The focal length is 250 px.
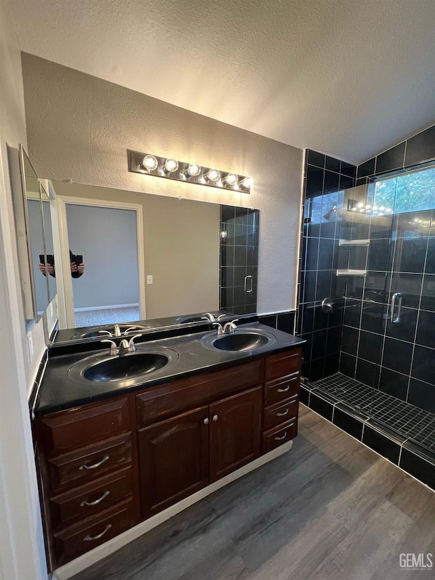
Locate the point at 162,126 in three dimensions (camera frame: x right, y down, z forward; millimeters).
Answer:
(-351, -1050, 1584)

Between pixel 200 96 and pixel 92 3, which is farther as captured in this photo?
pixel 200 96

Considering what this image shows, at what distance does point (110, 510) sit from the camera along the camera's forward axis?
1.14m

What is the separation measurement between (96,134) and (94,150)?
0.09 meters

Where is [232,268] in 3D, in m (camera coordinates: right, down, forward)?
(0.13, -0.17, 2.04)

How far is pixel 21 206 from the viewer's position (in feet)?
2.86

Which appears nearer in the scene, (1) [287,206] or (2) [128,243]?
(2) [128,243]

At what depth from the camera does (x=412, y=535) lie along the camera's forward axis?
1302 millimetres

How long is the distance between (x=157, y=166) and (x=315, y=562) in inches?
90.4

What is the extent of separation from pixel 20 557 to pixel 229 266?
176cm

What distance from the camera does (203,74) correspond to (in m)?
1.41

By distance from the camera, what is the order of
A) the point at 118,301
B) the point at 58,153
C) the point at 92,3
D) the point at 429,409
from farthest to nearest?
the point at 429,409, the point at 118,301, the point at 58,153, the point at 92,3

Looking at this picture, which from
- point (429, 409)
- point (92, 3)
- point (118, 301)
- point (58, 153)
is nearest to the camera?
point (92, 3)

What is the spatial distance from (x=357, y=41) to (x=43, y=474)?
2522 mm

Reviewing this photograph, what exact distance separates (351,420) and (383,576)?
0.96m

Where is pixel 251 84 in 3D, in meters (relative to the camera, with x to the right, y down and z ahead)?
(0.21, -1.25, 1.51)

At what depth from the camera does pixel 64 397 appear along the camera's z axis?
39.3 inches

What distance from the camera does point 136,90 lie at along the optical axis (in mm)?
1455

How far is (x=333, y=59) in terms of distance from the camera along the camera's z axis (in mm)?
1402

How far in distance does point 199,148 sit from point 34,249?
4.15 feet

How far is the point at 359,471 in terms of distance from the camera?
1687mm

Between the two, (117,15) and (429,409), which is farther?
(429,409)

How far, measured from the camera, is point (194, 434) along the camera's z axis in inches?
51.9
